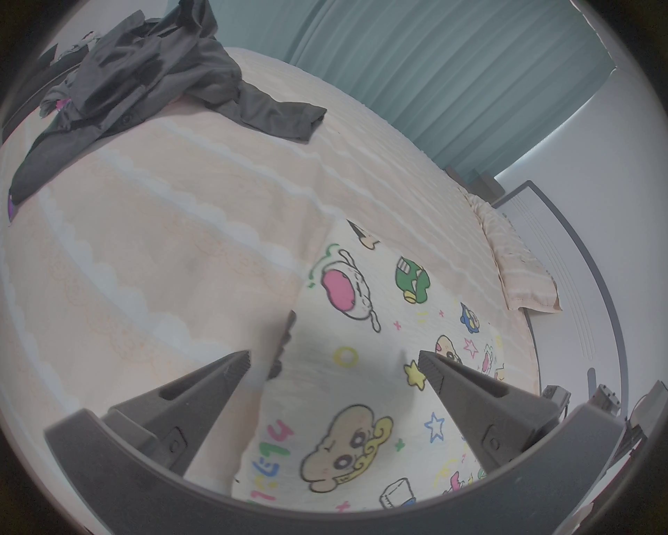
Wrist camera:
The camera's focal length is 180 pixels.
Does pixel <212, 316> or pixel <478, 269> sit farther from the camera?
pixel <478, 269>
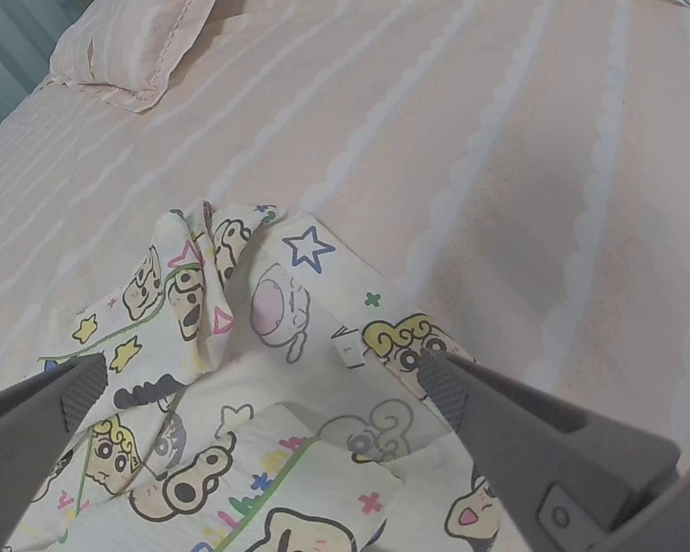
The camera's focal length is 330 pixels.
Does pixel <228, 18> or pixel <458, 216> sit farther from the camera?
pixel <228, 18>
